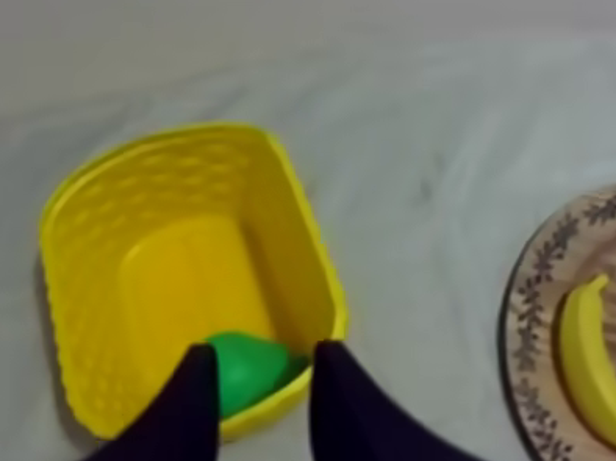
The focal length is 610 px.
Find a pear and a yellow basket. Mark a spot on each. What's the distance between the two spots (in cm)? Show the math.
Pear: at (255, 382), depth: about 40.9 cm
Yellow basket: at (86, 300), depth: about 47.3 cm
Difference across the image: about 14.3 cm
Depth difference = 47.3 - 40.9 = 6.4 cm
Distance = sqrt(difference across the image^2 + depth difference^2) = sqrt(14.3^2 + 6.4^2) = 15.7 cm
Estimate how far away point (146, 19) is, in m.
0.578
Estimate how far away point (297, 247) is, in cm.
43.9
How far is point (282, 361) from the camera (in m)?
0.443
